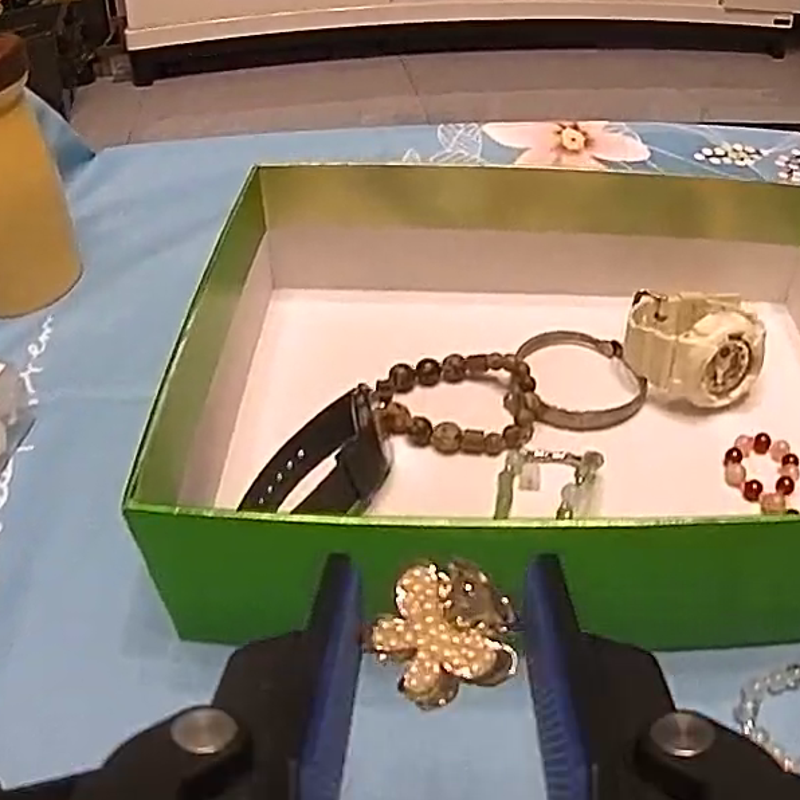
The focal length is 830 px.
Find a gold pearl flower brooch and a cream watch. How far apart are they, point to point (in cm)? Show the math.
Gold pearl flower brooch: pixel (440, 636), depth ≈ 11.6 cm
Cream watch: pixel (695, 346), depth ≈ 33.0 cm
Difference across the image ≈ 11.6 cm
Depth difference = 33.0 − 11.6 = 21.4 cm
Distance = √(difference across the image² + depth difference²) = √(11.6² + 21.4²) = 24.3 cm
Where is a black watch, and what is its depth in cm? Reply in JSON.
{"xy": [325, 447], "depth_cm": 30.4}
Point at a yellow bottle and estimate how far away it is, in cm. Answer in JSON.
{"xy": [4, 188], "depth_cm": 36.4}
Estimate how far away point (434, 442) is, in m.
0.331
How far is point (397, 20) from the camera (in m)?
1.768
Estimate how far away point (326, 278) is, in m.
0.407
